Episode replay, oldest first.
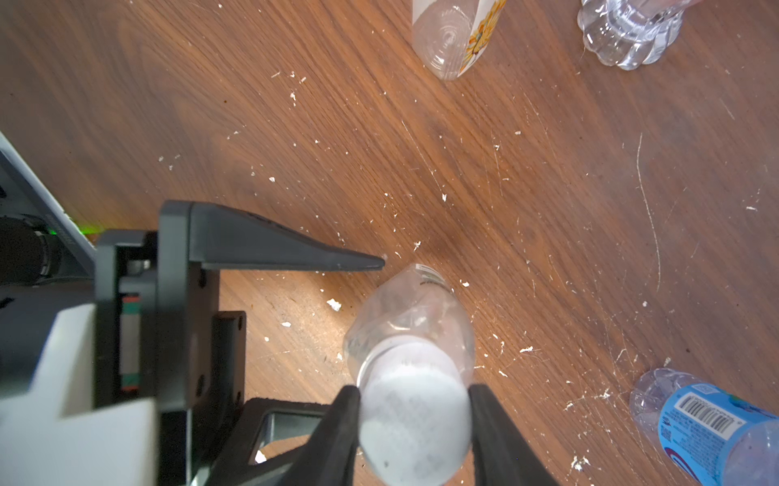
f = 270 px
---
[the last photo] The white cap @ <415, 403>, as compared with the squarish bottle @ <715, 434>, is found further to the left in the image.
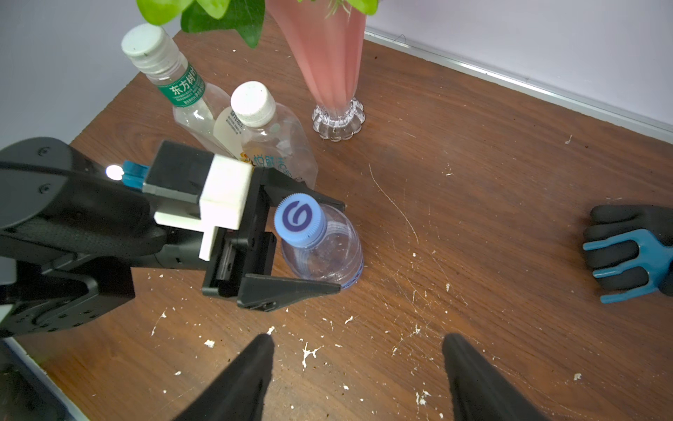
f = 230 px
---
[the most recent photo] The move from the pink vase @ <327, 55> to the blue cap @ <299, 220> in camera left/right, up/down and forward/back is 1.2 centimeters to the left, 16.8 centimeters down and 9.0 centimeters back.
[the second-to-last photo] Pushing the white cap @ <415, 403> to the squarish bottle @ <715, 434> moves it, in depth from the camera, farther
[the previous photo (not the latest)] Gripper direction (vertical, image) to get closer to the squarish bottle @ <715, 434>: down.
